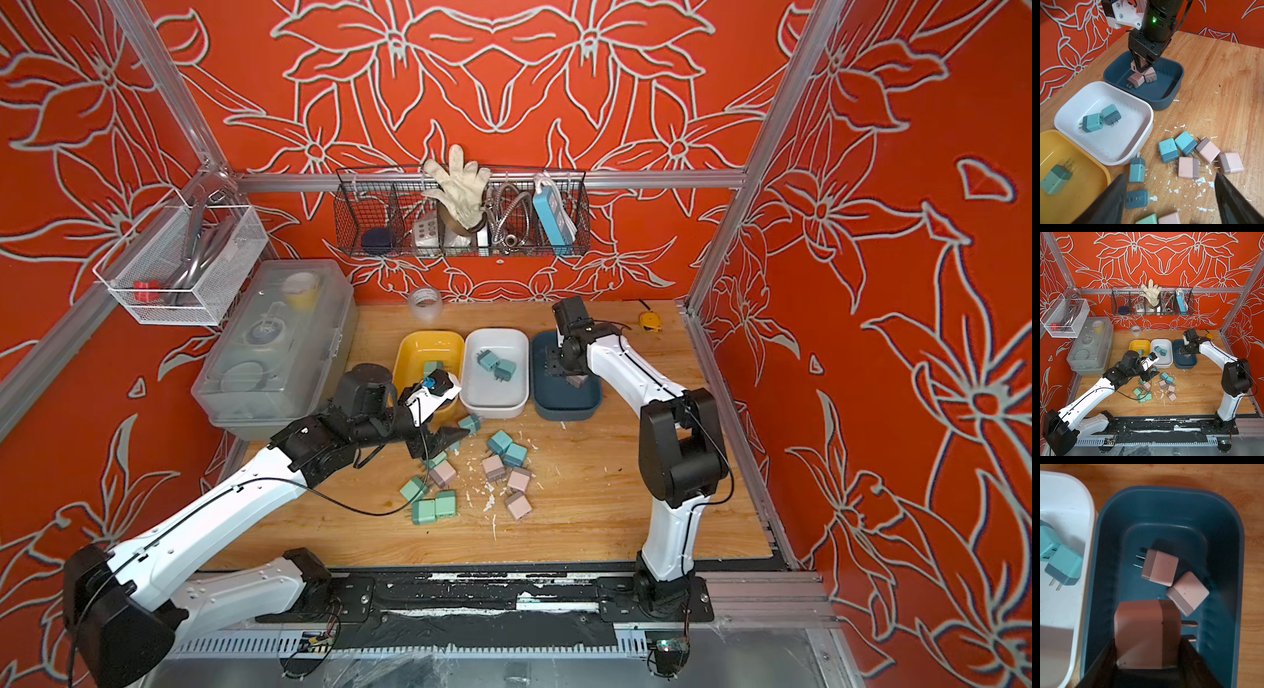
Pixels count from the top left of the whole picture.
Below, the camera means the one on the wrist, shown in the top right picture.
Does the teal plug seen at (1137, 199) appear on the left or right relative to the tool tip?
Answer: left
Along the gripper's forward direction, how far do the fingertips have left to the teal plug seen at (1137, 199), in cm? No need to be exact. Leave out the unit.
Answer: 8
